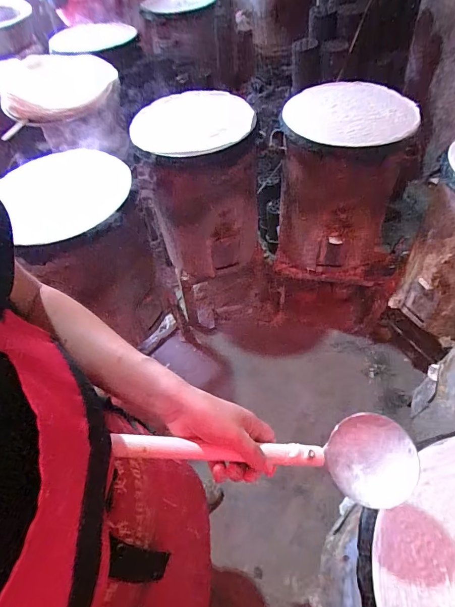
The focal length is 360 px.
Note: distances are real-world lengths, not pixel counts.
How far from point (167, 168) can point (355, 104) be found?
0.576 meters

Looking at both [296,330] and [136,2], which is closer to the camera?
[296,330]

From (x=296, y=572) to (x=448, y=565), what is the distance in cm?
78.6

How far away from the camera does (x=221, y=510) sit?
3.921ft

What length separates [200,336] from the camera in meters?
1.562

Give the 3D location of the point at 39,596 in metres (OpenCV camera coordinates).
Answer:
(-0.110, 0.171, 0.213)

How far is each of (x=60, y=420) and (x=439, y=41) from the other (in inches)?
81.39

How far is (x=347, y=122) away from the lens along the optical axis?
1024mm

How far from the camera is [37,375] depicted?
25.1 cm

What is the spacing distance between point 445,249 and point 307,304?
68.1 cm

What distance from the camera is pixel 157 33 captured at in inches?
69.68

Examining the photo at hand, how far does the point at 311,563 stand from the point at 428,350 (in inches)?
32.39

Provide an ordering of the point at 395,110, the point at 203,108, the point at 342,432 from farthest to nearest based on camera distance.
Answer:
the point at 203,108, the point at 395,110, the point at 342,432

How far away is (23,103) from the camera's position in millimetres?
1136

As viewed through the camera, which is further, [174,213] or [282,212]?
[282,212]

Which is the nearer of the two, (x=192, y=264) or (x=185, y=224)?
(x=185, y=224)

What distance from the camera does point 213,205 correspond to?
1.138m

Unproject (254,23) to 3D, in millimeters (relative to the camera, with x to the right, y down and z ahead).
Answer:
(140, -1450, 1893)

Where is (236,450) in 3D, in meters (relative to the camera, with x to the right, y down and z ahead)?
(0.010, 0.151, 0.375)

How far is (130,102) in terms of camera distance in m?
1.307

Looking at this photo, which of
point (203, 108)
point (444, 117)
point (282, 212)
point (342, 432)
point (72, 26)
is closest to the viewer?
point (342, 432)

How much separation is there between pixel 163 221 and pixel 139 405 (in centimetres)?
96.5

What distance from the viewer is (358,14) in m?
1.509
